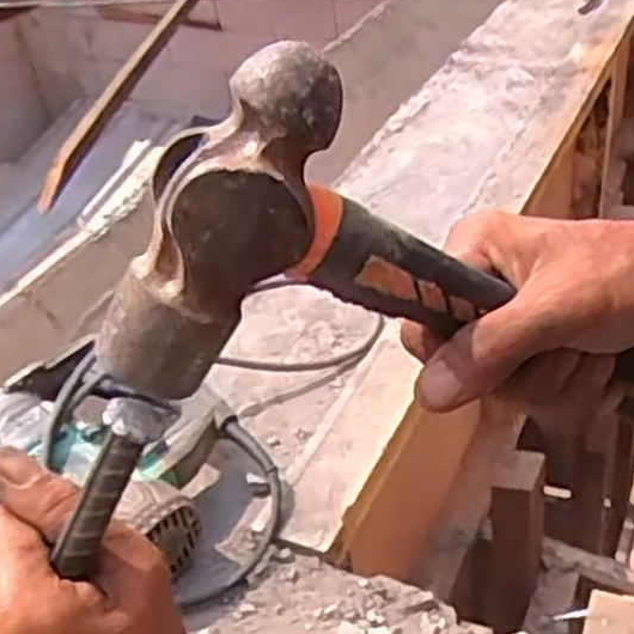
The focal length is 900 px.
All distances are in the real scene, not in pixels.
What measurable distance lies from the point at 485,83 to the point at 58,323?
0.76 m

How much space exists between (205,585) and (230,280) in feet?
1.55

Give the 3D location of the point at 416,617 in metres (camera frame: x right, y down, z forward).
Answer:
(0.075, 0.227, 0.663)

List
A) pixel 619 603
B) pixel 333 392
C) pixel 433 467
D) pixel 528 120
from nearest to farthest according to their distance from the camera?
pixel 619 603
pixel 333 392
pixel 433 467
pixel 528 120

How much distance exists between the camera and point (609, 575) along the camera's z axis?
1.12 m

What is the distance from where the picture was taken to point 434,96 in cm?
143.0

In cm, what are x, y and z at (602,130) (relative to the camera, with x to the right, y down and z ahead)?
(51.4, -33.5, 160.9)

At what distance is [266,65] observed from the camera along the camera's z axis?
27.0cm

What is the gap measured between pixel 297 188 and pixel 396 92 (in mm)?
1724

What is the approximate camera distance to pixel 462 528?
45.44 inches

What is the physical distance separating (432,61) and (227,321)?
1919 mm

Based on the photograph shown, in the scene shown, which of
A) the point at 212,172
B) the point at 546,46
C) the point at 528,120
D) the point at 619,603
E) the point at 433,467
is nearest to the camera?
the point at 212,172

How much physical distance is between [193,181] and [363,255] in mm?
64

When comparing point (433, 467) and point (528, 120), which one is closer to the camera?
point (433, 467)

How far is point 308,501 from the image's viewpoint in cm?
75.3

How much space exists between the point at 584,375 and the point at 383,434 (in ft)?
1.50

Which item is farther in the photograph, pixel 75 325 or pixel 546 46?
pixel 546 46

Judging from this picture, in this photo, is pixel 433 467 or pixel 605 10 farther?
pixel 605 10

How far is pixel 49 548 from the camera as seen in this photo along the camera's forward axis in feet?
1.01

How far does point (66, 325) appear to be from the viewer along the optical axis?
1.21 metres

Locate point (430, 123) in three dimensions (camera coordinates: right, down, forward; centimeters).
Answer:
(16.8, -28.3, 134.3)

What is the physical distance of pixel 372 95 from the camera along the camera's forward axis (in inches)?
72.18

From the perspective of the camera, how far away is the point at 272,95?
0.884ft
